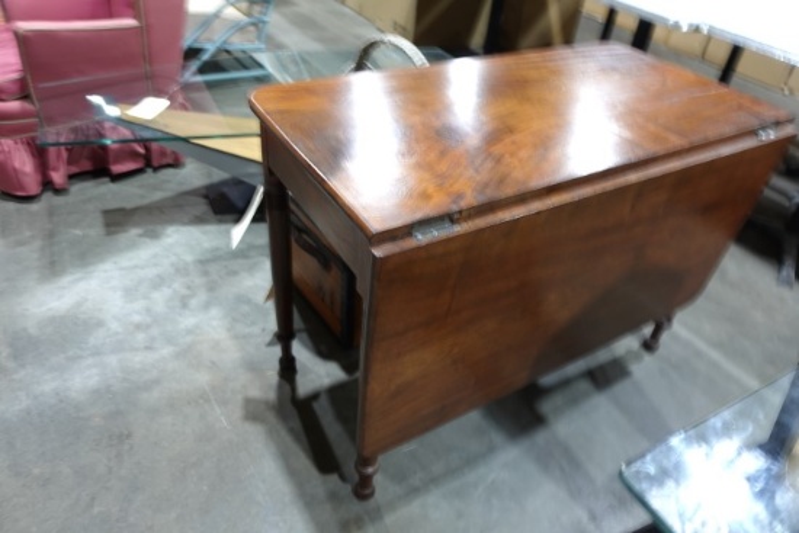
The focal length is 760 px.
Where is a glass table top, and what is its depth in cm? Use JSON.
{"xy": [189, 96], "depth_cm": 260.1}
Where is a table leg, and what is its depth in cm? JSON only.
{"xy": [281, 267], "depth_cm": 191.0}
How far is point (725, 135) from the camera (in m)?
1.738
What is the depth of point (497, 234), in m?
1.487
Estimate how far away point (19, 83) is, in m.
2.531
